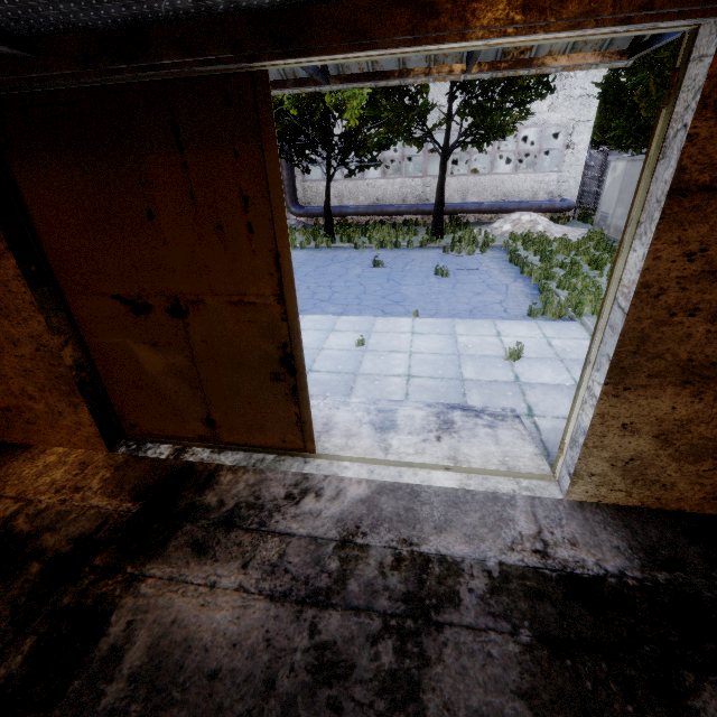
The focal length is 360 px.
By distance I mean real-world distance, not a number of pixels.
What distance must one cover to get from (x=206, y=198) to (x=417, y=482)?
3.61 m

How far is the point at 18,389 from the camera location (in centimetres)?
445

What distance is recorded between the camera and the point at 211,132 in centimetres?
297

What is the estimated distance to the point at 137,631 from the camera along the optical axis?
2873 mm

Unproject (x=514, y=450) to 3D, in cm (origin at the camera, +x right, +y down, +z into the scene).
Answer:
(201, 119, 462)

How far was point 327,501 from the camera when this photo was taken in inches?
154

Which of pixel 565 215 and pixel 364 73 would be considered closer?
pixel 364 73

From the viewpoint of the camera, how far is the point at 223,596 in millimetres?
3082

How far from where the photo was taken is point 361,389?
6566 mm

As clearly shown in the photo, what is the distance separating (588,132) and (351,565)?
85.2 feet

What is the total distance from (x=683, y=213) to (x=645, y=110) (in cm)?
1204

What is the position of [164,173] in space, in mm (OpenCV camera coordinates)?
(-1732, -1653, 3195)

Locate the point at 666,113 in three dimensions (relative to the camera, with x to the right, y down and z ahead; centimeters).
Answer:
(209, -167, 244)

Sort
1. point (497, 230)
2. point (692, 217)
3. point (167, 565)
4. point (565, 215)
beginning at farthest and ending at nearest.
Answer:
point (565, 215), point (497, 230), point (167, 565), point (692, 217)

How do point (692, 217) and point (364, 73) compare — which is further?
point (364, 73)

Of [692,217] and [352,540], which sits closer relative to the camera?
[692,217]

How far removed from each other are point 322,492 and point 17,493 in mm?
3577

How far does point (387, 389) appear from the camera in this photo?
6531mm

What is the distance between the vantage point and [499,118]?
565 inches

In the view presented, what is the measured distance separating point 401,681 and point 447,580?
2.73 ft

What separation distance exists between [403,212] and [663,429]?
20914mm

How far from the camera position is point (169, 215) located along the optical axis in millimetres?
3373

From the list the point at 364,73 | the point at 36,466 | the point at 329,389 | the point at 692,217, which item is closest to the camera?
the point at 692,217
